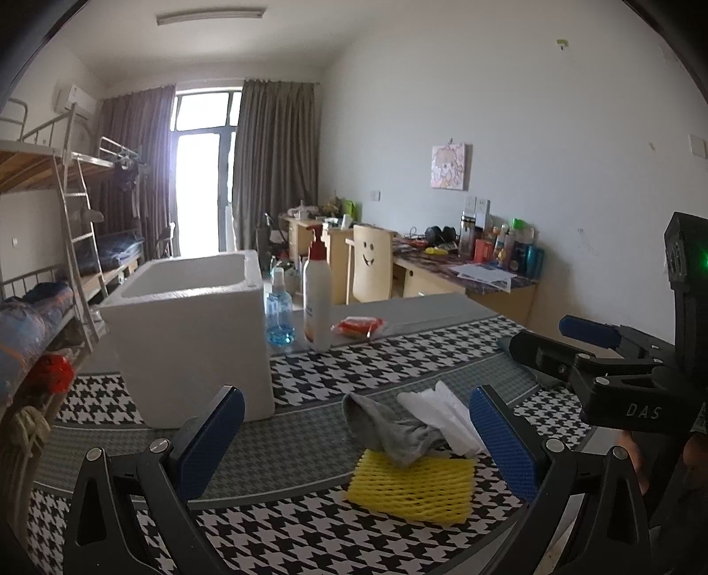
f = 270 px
Q: does the point at (554, 294) sit closer to the lens than the point at (188, 245) does
(Y/N)
A: Y
Q: Give an estimate of the distance between the point at (554, 294) and the point at (493, 103). In meters, please. Round it.
A: 1.1
Q: The point at (493, 103) vs the point at (449, 223): is the first one nearer the camera? (Y/N)
A: Y
Q: Report the depth value at the point at (225, 119). In meters, please. Round it.
A: 2.8
Q: How far off is the point at (145, 270) from whoever took this picture (meters)? Round it.
A: 0.3
Q: How far off is the point at (172, 144) from whoever took this picture (meters)? Round it.
A: 2.5
